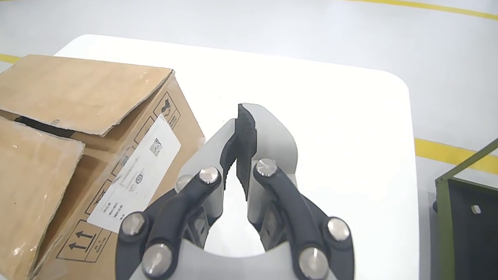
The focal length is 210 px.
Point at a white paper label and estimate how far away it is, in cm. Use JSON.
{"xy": [132, 190], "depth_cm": 23.0}
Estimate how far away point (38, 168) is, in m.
0.186
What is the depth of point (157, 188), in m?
0.274
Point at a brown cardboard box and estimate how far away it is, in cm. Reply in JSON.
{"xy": [104, 103], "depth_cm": 22.5}
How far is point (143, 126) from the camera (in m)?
0.227
